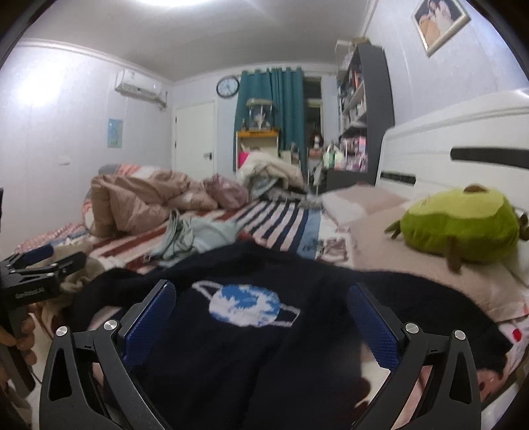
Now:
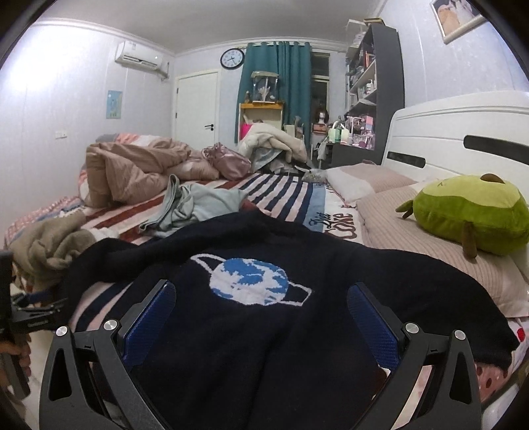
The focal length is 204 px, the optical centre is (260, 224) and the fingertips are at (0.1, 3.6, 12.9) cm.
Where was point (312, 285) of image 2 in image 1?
[302, 307]
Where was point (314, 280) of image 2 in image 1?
[303, 302]
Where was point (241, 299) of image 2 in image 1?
[237, 321]
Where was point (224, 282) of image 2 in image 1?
[222, 307]
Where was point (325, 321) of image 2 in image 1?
[312, 338]
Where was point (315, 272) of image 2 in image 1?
[305, 296]
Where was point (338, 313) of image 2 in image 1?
[325, 330]
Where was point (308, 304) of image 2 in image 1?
[297, 324]
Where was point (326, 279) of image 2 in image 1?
[314, 301]
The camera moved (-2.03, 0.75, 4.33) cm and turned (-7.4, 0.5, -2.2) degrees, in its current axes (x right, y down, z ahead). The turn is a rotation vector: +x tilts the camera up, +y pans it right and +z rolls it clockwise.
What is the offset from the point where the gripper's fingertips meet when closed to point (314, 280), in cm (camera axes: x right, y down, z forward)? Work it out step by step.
Same point in image 1: (303, 302)
Lens distortion: small
With the camera's turn undone = (303, 302) rotated by (7.4, -0.5, 2.2) degrees = (297, 274)
Shift in x = 297 - 314 = -17 px
Pixels from centre = 297 - 260 = 37 px
Depth = (focal length * move right - pixels from centre * move ahead) / shift = (204 * (-2.03) - 37 * 4.33) / (-17) = (-414.12 - 160.21) / (-17) = -574.33 / (-17) = 33.8 cm
Right of the camera ~ 9.4 cm
Down from the camera ~ 9.7 cm
Offset = (right, down, depth) - fingertips = (9.4, 9.7, 33.8) - (0.1, 3.6, 12.9) = (9.3, 6.1, 20.9) cm
Would the fingertips close on that exact spot? no
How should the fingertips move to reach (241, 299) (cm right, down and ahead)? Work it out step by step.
Same point in image 1: (237, 321)
Lens distortion: small
With the camera's turn undone = (237, 321) rotated by (7.4, -0.5, 2.2) degrees = (233, 290)
Shift in y = 290 - 299 = -9 px, too small to triangulate
Depth by eye ~ 31.3 cm
Right of the camera ~ -3.0 cm
Down from the camera ~ 12.1 cm
Offset = (right, down, depth) - fingertips = (-3.0, 12.1, 31.3) - (0.1, 3.6, 12.9) = (-3.1, 8.5, 18.4) cm
Would the fingertips close on that exact spot? no
